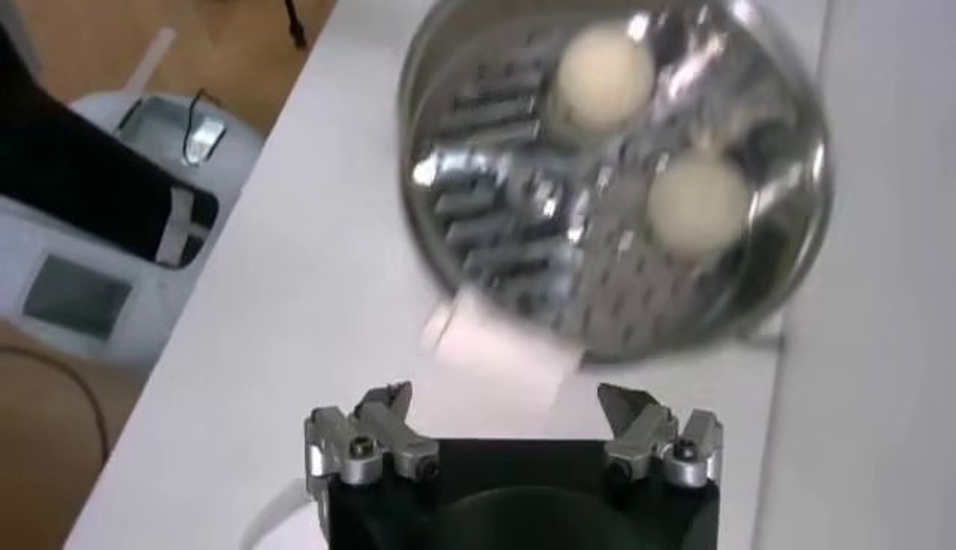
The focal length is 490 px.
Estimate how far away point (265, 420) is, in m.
0.449
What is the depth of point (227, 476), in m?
0.434
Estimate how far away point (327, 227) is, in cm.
50.0
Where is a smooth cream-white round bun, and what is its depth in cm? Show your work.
Pixel: (698, 199)
Edges: (662, 243), (737, 168)
Span in pixels = √((737 - 662)² + (243 - 168)²) = 106 px
Actual span ≈ 7.3 cm
Depth = focal length · actual span / span in pixels = 490 · 7.3 / 106 = 33.7 cm
